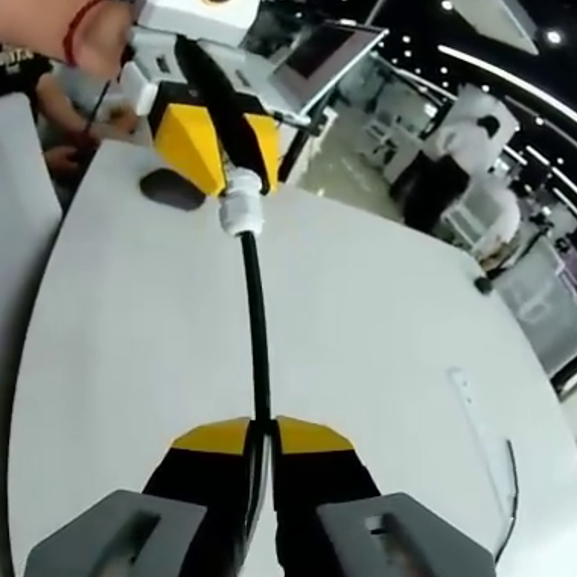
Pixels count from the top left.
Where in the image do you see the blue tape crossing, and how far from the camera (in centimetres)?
I can't spot any blue tape crossing.

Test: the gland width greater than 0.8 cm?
yep

